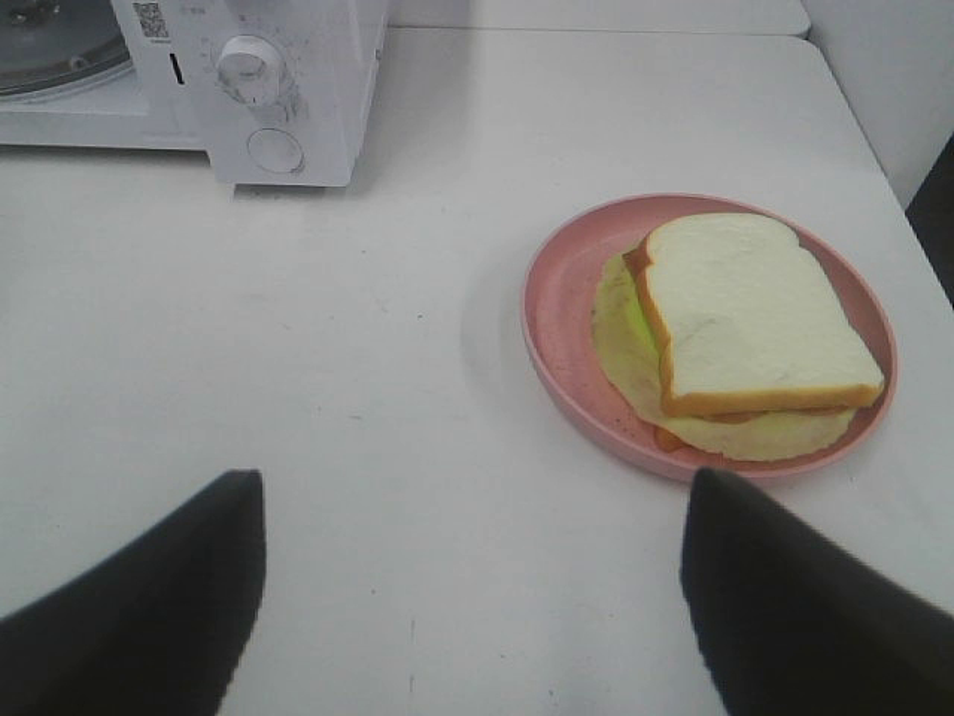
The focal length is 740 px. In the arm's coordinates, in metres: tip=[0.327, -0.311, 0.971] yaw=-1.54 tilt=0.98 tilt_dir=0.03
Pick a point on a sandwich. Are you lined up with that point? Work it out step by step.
Sandwich: at (726, 342)
Spot straight below the gripper: below the image
Gap right in the image ≈ 0.136 m
Gap up in the image ≈ 0.173 m
Image right, in the arm's axes = (cos(yaw), sin(yaw)) = (cos(-1.54), sin(-1.54)) = (0.031, -1.000)
Image up, in the arm's axes = (-sin(yaw), cos(yaw)) = (1.000, 0.031)
Move = gap right × image right + gap up × image up = 0.136 × (0.031, -1.000) + 0.173 × (1.000, 0.031) = (0.177, -0.131) m
Goal = tip + move = (0.327, -0.311) + (0.177, -0.131) = (0.504, -0.442) m
Length of the move = √(0.177² + (-0.131)²) = 0.220 m
Lined up (within 0.02 m)? 0.220 ≥ 0.02, so no
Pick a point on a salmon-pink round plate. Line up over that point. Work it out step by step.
Salmon-pink round plate: at (564, 272)
Spot straight below the gripper: below the image
Gap right in the image ≈ 0.064 m
Gap up in the image ≈ 0.258 m
Image right, in the arm's axes = (cos(yaw), sin(yaw)) = (cos(-1.54), sin(-1.54)) = (0.031, -1.000)
Image up, in the arm's axes = (-sin(yaw), cos(yaw)) = (1.000, 0.031)
Move = gap right × image right + gap up × image up = 0.064 × (0.031, -1.000) + 0.258 × (1.000, 0.031) = (0.260, -0.056) m
Goal = tip + move = (0.327, -0.311) + (0.260, -0.056) = (0.587, -0.367) m
Length of the move = √(0.260² + (-0.056)²) = 0.266 m
Already lined up (within 0.02 m)? 0.266 ≥ 0.02, so no
